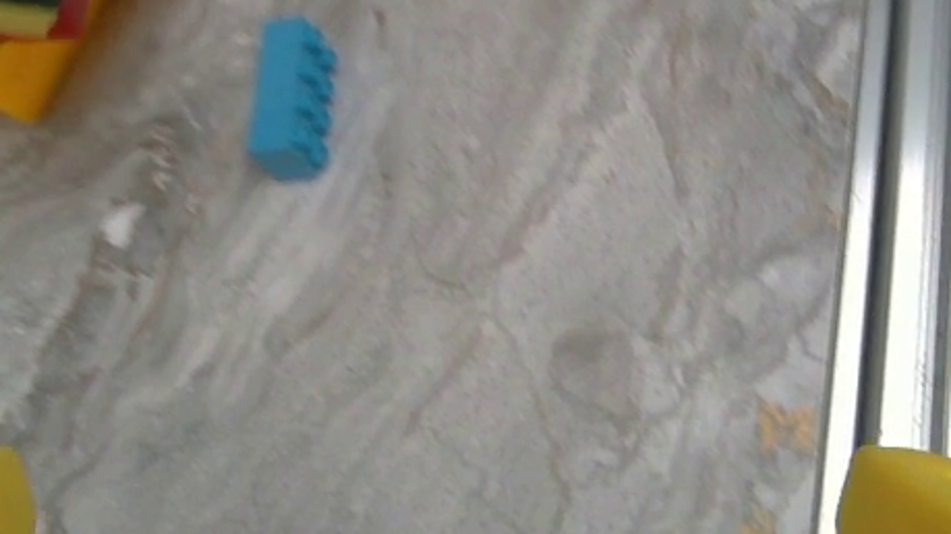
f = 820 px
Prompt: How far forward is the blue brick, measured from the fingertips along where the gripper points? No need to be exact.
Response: 10 inches.

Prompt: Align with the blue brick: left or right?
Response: Left.

